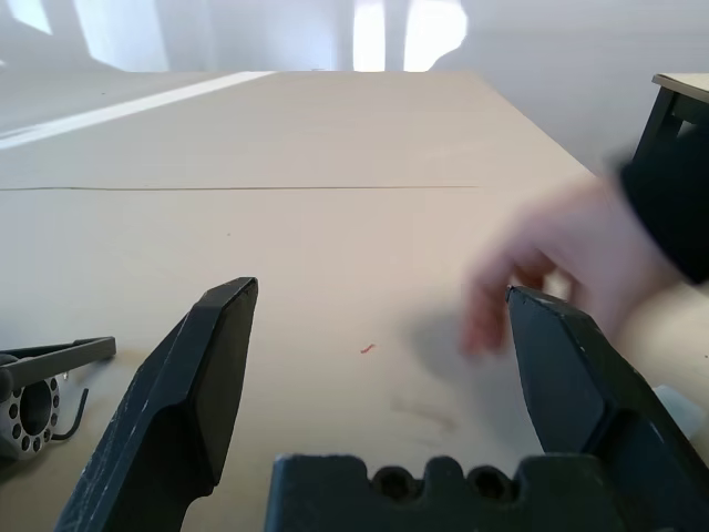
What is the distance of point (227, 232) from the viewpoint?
0.318 metres

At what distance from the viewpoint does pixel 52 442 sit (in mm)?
177

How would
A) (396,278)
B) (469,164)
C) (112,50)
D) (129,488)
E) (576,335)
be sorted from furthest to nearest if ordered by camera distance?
(112,50), (469,164), (396,278), (576,335), (129,488)

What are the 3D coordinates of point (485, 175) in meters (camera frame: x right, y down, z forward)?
(0.120, -0.078, 0.379)

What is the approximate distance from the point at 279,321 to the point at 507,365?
12.1cm

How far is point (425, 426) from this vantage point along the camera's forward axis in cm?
18.3

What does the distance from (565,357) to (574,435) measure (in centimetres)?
1.5

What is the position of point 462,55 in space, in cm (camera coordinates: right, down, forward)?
(21.5, -39.4, 81.4)

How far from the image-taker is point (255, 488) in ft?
0.547

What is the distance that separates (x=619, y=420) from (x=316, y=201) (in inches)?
11.99

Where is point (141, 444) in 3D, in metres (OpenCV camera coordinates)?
(-0.031, 0.027, 0.065)

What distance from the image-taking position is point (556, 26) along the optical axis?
0.802 meters

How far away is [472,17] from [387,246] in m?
0.681

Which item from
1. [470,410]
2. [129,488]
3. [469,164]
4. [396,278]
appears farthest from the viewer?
[469,164]

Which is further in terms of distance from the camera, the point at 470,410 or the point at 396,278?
the point at 396,278

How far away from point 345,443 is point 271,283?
0.396ft

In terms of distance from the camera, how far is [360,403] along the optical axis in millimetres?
195

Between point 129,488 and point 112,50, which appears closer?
point 129,488

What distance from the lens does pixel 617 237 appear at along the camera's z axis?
16.1 centimetres

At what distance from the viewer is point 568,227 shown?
0.170 m

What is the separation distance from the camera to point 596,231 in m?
0.164

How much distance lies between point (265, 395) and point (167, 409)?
0.137m
